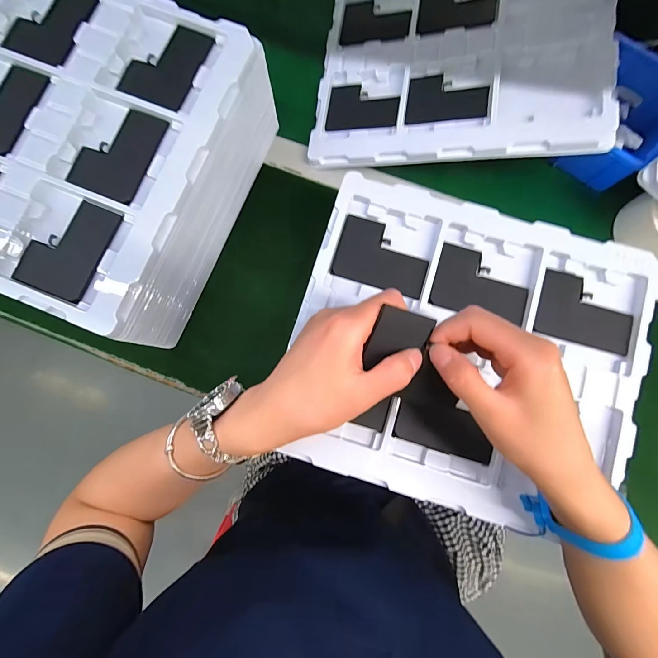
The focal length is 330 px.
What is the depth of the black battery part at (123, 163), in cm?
31.7
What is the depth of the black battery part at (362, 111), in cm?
41.8
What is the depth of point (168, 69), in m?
0.324
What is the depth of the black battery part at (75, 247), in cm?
30.2
